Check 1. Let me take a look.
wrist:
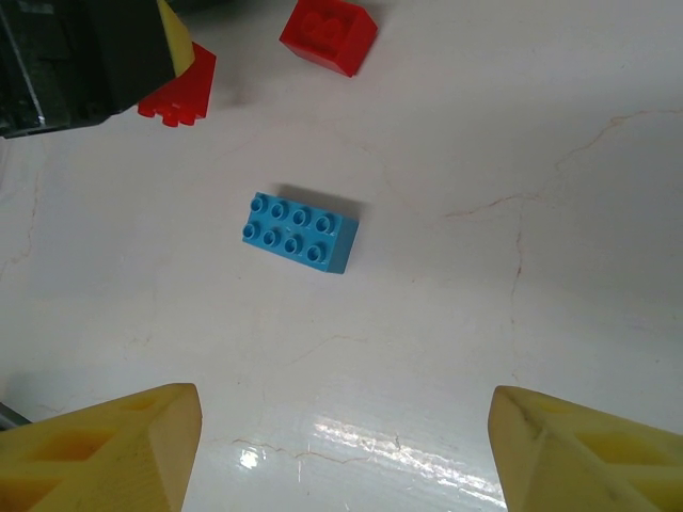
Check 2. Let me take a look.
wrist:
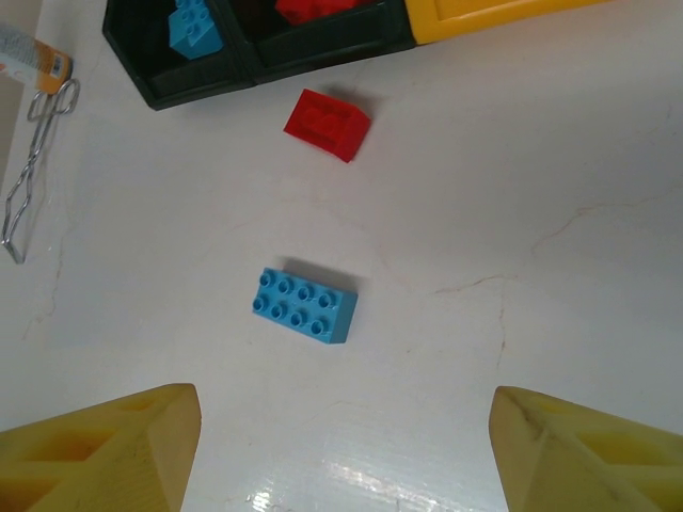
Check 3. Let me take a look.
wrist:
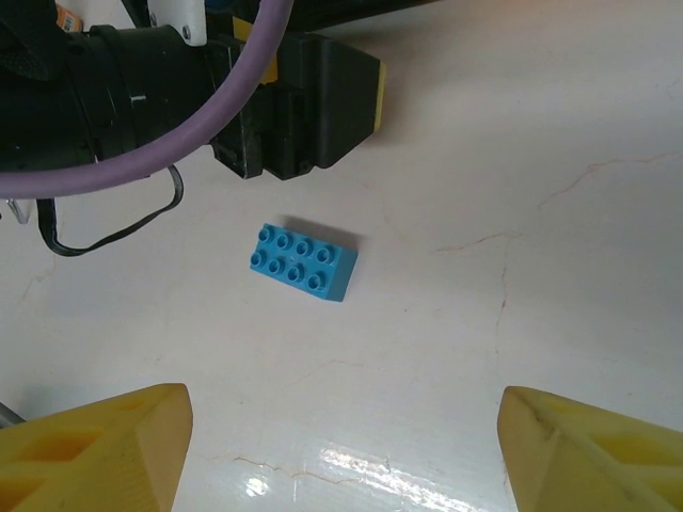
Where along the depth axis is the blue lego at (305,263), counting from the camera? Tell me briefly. 25.1 cm or so.
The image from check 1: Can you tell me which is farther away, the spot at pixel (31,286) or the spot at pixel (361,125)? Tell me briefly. The spot at pixel (31,286) is deeper.
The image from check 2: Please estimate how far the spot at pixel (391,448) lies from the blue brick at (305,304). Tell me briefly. roughly 9.5 cm
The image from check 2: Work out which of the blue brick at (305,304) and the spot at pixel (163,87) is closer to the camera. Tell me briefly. Going with the blue brick at (305,304).
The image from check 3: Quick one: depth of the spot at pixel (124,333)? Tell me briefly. That's 36.2 cm.
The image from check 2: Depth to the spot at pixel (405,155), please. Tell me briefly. It's 25.8 cm away.
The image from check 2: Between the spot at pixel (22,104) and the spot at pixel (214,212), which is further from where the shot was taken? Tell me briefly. That would be the spot at pixel (22,104).
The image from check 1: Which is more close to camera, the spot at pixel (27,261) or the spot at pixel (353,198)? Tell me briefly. The spot at pixel (353,198), by the look of it.
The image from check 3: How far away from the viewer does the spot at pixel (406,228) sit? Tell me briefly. Approximately 23.9 cm.
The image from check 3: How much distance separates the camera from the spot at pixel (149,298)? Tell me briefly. The camera is 35.2 cm from the spot at pixel (149,298).
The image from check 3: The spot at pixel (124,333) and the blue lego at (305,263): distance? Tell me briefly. I'd say 21.0 cm.
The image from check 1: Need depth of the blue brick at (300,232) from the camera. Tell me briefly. It's 23.3 cm away.
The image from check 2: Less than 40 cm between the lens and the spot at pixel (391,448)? yep
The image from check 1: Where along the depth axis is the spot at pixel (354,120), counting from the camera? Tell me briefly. It's roughly 24.5 cm from the lens.
